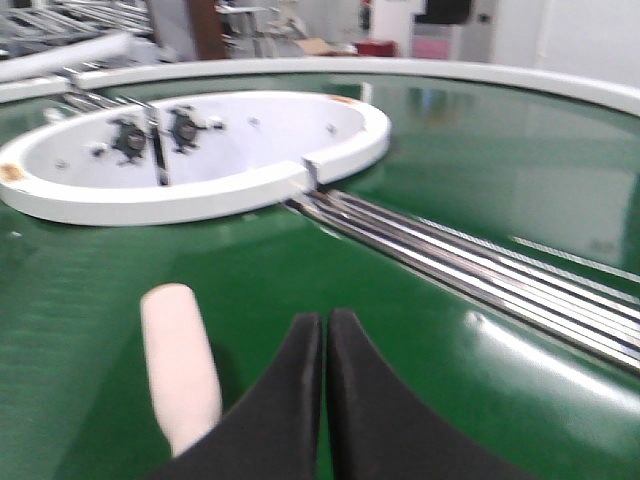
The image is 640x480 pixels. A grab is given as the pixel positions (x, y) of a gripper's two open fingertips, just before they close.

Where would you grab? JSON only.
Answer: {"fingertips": [[135, 397], [230, 369]]}

